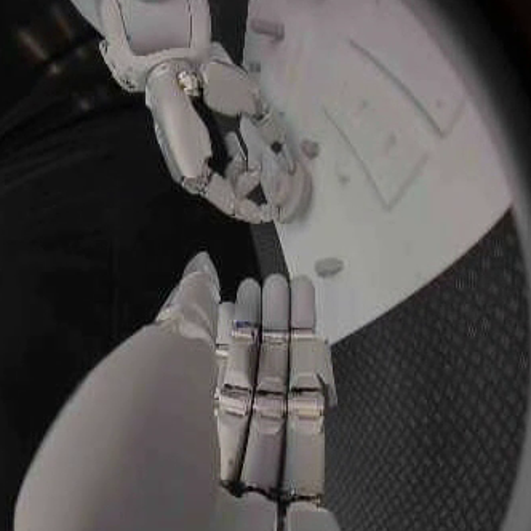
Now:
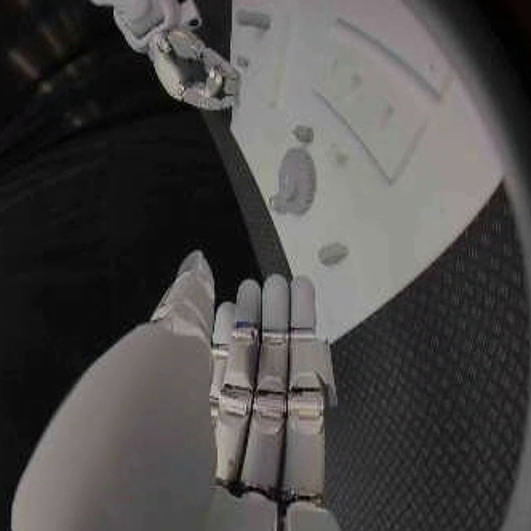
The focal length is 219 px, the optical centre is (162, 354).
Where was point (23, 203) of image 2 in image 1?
[27, 186]
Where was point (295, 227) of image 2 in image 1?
[295, 236]
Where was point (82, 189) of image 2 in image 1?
[87, 175]
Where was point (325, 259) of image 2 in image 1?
[321, 272]
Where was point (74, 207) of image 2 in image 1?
[79, 192]
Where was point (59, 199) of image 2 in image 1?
[64, 183]
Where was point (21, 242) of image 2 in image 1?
[24, 225]
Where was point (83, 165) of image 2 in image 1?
[89, 151]
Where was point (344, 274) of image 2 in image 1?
[338, 287]
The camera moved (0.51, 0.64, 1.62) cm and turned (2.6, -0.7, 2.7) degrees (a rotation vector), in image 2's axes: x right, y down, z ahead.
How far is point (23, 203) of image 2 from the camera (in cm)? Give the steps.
Same point in image 1: (27, 186)
Lens distortion: too large to triangulate
Depth ~ 99.7 cm
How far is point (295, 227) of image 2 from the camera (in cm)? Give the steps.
Same point in image 1: (295, 236)
Lens distortion: too large to triangulate
Depth ~ 22.7 cm
